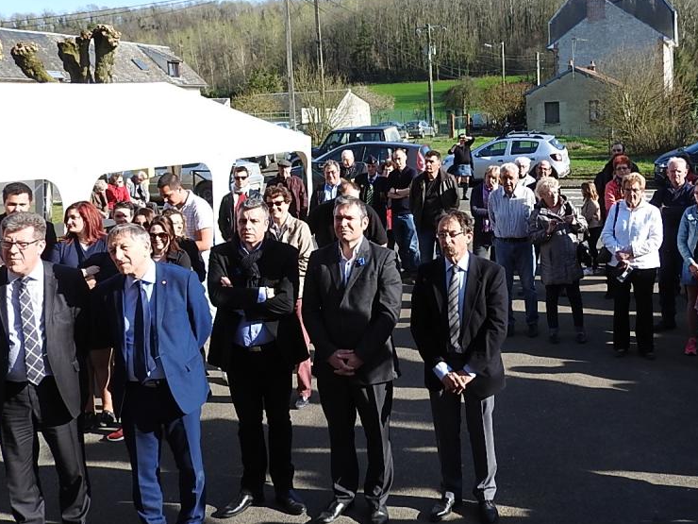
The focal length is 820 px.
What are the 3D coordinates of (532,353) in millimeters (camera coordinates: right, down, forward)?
(1888, 941, 8290)

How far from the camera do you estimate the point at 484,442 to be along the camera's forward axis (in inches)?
190

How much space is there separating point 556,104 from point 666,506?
45.7 metres

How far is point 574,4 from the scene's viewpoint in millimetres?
58798

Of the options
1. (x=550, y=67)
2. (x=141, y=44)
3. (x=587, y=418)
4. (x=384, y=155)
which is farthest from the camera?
(x=550, y=67)

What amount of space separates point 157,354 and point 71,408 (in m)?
0.60

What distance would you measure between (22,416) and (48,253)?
255 centimetres

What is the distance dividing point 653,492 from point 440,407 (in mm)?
1526

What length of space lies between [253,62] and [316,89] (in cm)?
4346

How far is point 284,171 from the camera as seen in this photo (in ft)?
41.2

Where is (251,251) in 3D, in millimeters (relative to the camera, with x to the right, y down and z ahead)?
(-627, -68, 5350)

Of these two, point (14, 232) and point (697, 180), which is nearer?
point (14, 232)

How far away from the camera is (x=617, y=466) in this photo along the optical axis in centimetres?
553

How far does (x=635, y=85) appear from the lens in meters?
31.4

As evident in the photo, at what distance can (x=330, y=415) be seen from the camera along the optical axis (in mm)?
5019

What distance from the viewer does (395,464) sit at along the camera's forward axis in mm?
5794

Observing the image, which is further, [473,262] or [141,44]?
[141,44]

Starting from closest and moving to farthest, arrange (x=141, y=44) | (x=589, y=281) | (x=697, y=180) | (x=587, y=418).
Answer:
(x=587, y=418), (x=697, y=180), (x=589, y=281), (x=141, y=44)

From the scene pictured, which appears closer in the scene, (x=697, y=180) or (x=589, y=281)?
(x=697, y=180)

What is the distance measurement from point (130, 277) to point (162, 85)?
27.9ft

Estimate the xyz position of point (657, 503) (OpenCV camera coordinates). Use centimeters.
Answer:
(192, 150, 496)

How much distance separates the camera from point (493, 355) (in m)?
4.80

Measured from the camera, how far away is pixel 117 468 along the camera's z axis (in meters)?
6.06
